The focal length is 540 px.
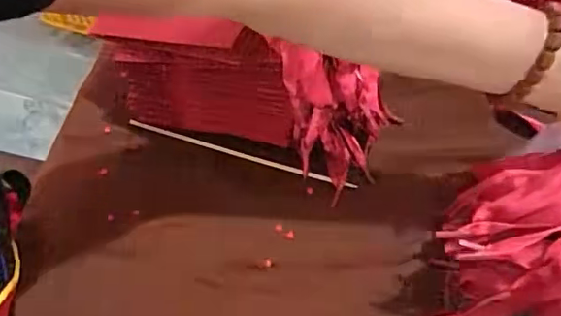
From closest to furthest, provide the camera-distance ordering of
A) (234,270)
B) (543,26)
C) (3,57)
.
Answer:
(543,26) < (234,270) < (3,57)

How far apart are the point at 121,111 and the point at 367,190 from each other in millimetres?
215

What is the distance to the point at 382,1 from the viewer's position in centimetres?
26.5

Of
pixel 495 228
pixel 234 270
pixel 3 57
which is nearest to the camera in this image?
pixel 495 228

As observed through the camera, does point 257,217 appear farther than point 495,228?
Yes

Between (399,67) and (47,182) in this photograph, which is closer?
(399,67)

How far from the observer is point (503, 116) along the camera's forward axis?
449 millimetres

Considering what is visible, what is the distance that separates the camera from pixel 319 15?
27.6 cm

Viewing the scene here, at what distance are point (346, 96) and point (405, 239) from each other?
0.375ft

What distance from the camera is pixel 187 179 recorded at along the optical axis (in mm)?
436

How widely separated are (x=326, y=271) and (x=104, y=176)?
0.192m

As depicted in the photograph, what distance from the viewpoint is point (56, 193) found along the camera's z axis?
42.3 cm

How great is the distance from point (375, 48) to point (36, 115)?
1026 millimetres

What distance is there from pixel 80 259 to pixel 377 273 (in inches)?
8.54

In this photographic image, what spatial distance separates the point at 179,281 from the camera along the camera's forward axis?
39.3cm

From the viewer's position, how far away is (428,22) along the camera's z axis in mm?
271

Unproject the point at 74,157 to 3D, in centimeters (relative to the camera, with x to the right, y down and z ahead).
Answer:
(-16.9, 0.0, 44.4)

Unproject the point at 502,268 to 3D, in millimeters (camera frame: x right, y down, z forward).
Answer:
(133, 66, 324)

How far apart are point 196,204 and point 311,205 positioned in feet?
0.295

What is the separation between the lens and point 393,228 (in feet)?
1.324

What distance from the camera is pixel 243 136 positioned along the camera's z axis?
1.450 feet

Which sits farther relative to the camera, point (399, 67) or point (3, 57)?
point (3, 57)

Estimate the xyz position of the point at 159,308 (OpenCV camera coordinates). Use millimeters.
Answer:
(-86, 107, 383)
